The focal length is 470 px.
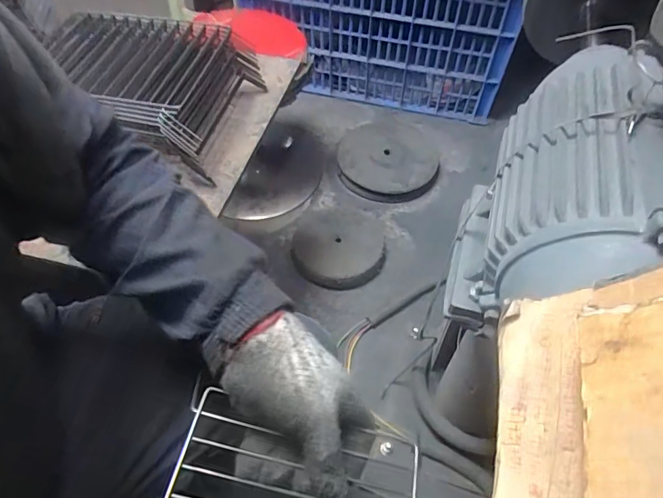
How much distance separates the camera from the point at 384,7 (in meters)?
1.30

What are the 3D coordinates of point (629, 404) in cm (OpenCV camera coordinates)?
(11.2, 5.8, 17.5)

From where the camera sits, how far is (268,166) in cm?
132.9

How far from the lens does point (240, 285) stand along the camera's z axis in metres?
0.36

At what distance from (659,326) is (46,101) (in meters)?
0.36

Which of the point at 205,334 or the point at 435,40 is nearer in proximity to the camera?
the point at 205,334

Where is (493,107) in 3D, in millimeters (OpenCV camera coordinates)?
(510, -445, 1478)

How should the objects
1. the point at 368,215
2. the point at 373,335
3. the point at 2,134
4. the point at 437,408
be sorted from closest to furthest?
the point at 2,134, the point at 437,408, the point at 373,335, the point at 368,215

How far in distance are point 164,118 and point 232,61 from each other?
19.9cm

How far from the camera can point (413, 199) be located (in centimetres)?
127.9

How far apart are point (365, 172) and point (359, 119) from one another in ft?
0.87

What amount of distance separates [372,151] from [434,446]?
2.688 ft

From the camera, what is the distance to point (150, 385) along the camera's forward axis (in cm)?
47.1

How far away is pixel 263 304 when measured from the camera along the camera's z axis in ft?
1.16

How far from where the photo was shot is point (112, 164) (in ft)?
1.21

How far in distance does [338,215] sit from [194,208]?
810 mm

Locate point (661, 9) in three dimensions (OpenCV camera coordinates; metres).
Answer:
(0.236, -0.171, 0.333)

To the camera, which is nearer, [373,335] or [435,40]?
[373,335]

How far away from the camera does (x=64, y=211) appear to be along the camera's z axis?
0.36 meters

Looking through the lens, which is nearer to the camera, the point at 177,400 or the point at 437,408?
the point at 177,400

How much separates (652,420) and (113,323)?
0.48m

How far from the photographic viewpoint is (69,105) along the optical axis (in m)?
0.34

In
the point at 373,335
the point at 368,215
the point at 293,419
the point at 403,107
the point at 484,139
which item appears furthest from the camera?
the point at 403,107
